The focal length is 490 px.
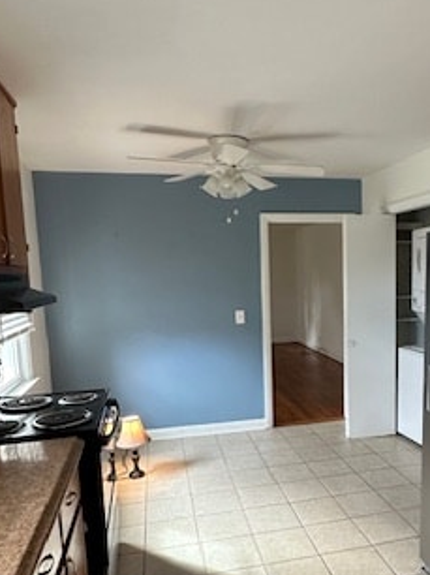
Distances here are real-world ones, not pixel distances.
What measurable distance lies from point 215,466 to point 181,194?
2.33m

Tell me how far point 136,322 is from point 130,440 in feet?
3.84

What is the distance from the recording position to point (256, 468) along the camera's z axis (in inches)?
143

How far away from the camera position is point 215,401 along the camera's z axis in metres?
4.53

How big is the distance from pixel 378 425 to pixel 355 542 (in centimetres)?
177

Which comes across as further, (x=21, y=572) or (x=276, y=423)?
(x=276, y=423)

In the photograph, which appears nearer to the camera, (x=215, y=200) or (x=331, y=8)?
(x=331, y=8)

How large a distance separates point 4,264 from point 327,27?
5.23 ft

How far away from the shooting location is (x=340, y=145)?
135 inches

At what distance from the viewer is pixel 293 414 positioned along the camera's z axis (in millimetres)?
4928

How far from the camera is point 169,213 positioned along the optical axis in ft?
14.5

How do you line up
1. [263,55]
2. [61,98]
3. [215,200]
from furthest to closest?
[215,200], [61,98], [263,55]

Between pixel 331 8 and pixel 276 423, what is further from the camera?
pixel 276 423

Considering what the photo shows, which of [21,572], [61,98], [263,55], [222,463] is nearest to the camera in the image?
[21,572]

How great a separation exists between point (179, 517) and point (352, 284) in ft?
7.73

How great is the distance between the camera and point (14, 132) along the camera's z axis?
2.56 m

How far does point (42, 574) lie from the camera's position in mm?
1250

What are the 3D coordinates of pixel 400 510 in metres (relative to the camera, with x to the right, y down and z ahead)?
(1.17, 1.40, 2.80)

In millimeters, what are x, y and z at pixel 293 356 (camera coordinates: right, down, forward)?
(1354, 1175, 7884)

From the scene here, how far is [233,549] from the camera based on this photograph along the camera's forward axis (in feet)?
8.35

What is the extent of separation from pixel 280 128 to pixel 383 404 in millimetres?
2539

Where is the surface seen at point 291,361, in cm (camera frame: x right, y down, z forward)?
(125, 120, 745)

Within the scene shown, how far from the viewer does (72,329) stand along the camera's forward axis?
174 inches
